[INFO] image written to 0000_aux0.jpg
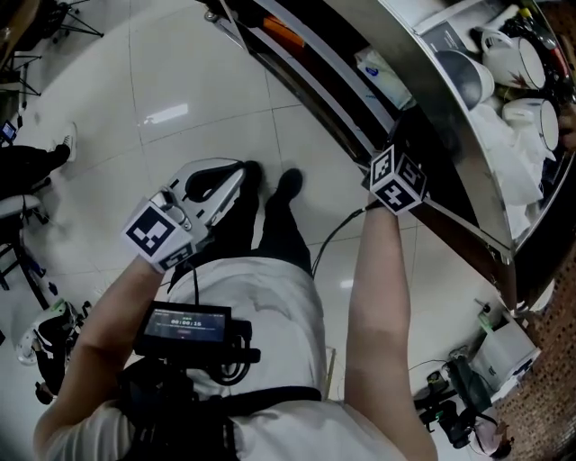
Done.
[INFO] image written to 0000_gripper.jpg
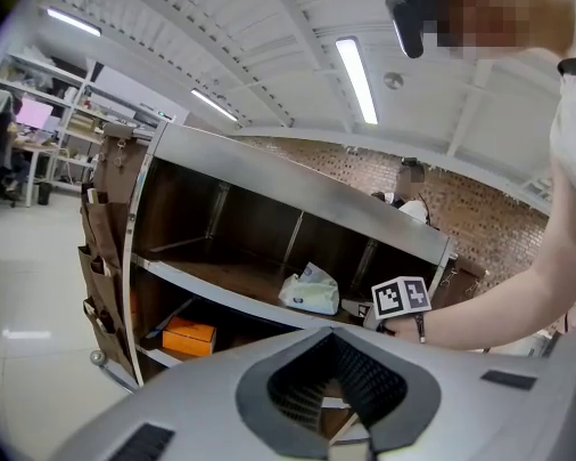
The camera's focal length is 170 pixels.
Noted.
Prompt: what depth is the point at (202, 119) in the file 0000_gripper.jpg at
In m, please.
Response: 3.37 m

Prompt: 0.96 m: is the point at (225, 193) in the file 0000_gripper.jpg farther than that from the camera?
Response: Nope

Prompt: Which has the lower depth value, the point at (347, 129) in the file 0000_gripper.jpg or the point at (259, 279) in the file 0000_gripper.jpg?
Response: The point at (259, 279) in the file 0000_gripper.jpg

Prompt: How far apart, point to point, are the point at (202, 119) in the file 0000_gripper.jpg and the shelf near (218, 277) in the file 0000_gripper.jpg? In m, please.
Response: 4.24 m

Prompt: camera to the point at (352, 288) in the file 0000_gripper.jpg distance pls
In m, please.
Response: 0.72 m

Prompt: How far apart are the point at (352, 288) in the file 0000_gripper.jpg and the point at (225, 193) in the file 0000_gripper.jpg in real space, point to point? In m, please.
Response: 0.71 m

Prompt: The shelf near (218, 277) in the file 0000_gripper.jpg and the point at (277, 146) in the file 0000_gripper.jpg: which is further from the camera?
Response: The point at (277, 146) in the file 0000_gripper.jpg

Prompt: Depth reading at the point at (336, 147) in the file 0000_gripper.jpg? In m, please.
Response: 2.69 m

